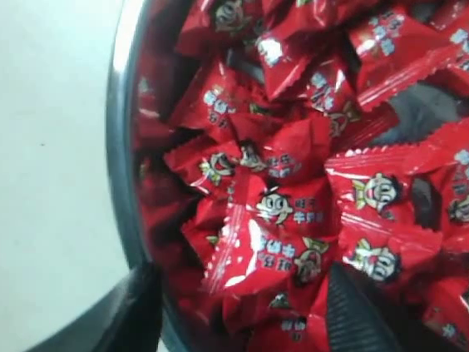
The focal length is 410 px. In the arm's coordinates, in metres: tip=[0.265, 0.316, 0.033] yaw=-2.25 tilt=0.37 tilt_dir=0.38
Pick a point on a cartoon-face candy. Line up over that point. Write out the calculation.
Cartoon-face candy: at (273, 205)
Spot straight below the gripper: (257, 274)
Gap right in the image ≈ 0.001 m
Gap up in the image ≈ 0.020 m
Image right, in the arm's axes = (cos(yaw), sin(yaw)) = (cos(-2.25), sin(-2.25)) = (-0.628, -0.778)
Image up, in the arm's axes = (-sin(yaw), cos(yaw)) = (0.778, -0.628)
Move = gap right × image right + gap up × image up = 0.001 × (-0.628, -0.778) + 0.020 × (0.778, -0.628) = (0.015, -0.013) m
Goal = tip + move = (0.265, 0.316) + (0.015, -0.013) = (0.280, 0.303) m
Length of the move = √(0.015² + (-0.013)²) = 0.01985 m
Lined up to begin with (within 0.02 m)? 0.01985 < 0.02, so yes
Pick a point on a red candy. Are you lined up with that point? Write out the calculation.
Red candy: at (384, 41)
Spot straight below the gripper: (257, 274)
Gap right in the image ≈ 0.032 m
Gap up in the image ≈ 0.073 m
Image right, in the arm's axes = (cos(yaw), sin(yaw)) = (cos(-2.25), sin(-2.25)) = (-0.628, -0.778)
Image up, in the arm's axes = (-sin(yaw), cos(yaw)) = (0.778, -0.628)
Move = gap right × image right + gap up × image up = 0.032 × (-0.628, -0.778) + 0.073 × (0.778, -0.628) = (0.037, -0.071) m
Goal = tip + move = (0.265, 0.316) + (0.037, -0.071) = (0.302, 0.245) m
Length of the move = √(0.037² + (-0.071)²) = 0.080 m
Lined up (within 0.02 m)? 0.080 ≥ 0.02, so no
